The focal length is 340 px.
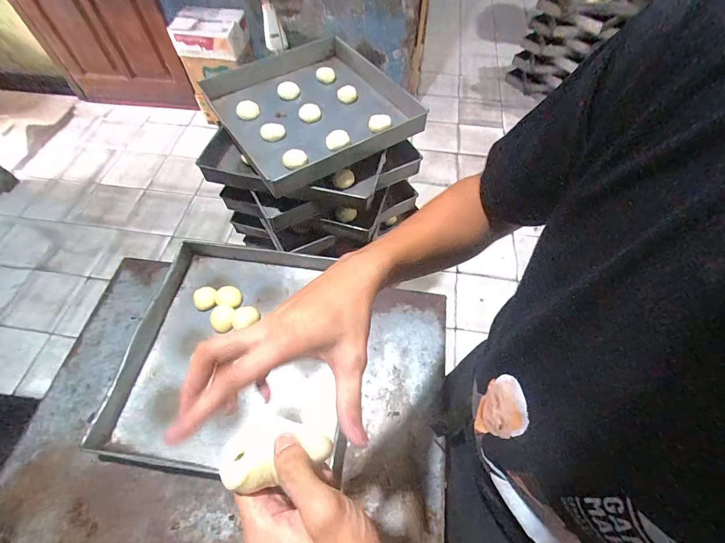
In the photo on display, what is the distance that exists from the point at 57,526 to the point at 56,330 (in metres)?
1.33

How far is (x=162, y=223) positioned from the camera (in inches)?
71.26

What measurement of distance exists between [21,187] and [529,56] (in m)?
3.27

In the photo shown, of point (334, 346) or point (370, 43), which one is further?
point (370, 43)

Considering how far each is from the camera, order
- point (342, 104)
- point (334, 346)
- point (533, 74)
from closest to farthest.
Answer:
point (334, 346), point (342, 104), point (533, 74)

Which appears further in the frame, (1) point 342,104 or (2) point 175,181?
(2) point 175,181

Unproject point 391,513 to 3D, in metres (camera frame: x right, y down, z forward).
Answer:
(0.051, 0.424, 0.602)

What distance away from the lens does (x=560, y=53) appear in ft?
7.14

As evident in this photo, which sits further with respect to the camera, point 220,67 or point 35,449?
point 220,67

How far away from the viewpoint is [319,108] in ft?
3.13

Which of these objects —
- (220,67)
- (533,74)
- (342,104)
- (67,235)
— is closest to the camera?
(342,104)

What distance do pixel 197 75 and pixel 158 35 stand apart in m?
0.27

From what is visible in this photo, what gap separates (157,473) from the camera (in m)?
0.64

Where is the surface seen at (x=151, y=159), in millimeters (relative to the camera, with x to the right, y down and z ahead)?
(-1241, -663, 2026)

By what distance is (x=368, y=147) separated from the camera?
0.83 m

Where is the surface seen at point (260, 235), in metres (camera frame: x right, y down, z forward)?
(-0.326, -0.116, 1.097)

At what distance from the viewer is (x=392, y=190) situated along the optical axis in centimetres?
97.1

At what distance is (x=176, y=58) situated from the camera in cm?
207.6

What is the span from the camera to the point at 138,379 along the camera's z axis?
28.44 inches

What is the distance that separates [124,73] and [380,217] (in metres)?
2.29

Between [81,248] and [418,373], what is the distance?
194.0 centimetres

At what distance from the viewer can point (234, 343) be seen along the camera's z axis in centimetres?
27.1

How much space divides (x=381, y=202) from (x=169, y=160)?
170.5 cm
